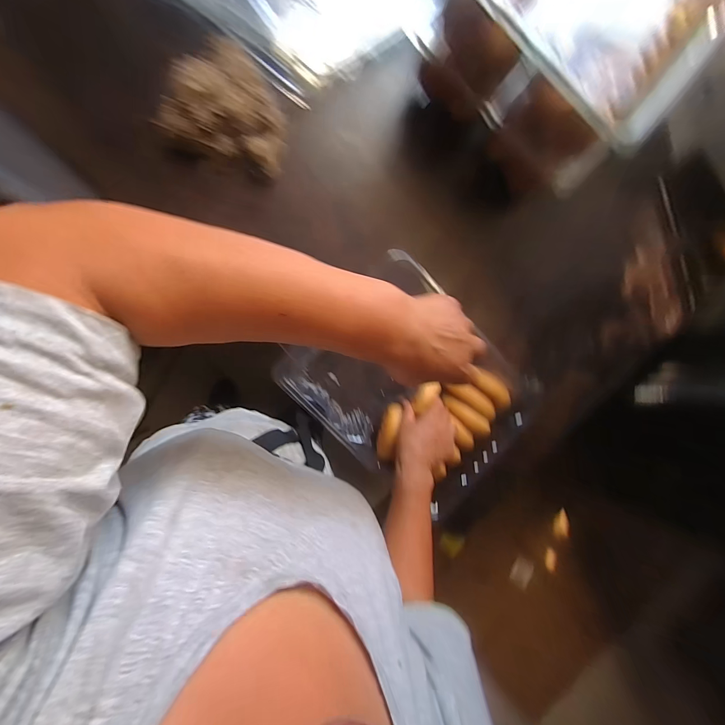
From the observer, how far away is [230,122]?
585 millimetres

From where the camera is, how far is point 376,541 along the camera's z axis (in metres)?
0.326

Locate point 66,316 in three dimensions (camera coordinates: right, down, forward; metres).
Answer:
(-0.127, -0.020, 0.139)

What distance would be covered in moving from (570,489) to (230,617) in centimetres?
166.0

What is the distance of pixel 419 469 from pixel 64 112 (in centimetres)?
91.7

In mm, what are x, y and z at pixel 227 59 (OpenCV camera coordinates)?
(-249, -559, 597)

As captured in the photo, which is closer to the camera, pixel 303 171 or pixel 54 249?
pixel 54 249

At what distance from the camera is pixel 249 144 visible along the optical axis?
1.960 ft

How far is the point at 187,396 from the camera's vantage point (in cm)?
127.2

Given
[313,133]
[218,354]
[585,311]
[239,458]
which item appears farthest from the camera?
[218,354]

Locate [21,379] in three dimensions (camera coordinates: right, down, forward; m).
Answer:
(-0.133, 0.007, 0.127)

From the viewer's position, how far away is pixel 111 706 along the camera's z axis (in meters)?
0.127

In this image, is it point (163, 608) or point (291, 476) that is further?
point (291, 476)

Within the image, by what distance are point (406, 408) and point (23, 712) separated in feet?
1.691

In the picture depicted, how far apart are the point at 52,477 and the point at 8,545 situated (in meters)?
0.025

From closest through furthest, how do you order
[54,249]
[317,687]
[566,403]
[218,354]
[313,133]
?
[54,249]
[317,687]
[313,133]
[566,403]
[218,354]

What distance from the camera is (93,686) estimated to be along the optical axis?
12.4 centimetres

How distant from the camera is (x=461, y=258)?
0.769m

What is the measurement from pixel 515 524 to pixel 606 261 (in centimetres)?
132.9

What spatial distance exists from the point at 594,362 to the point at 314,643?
2.701 feet

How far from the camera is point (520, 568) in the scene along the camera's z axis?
5.025 ft

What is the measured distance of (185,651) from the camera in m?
0.148

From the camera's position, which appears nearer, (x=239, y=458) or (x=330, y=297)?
(x=330, y=297)
